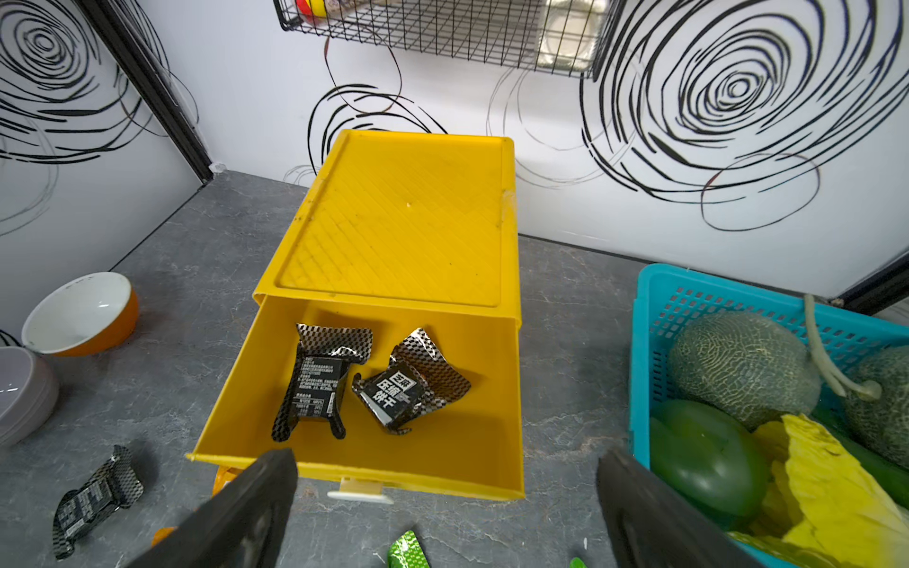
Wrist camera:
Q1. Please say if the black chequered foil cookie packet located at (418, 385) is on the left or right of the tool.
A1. left

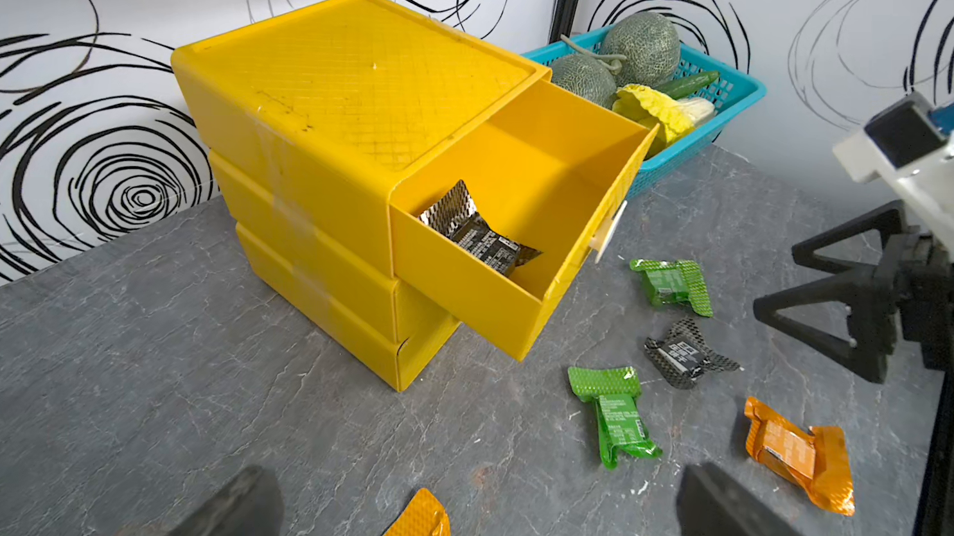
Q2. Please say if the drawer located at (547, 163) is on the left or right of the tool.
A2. right

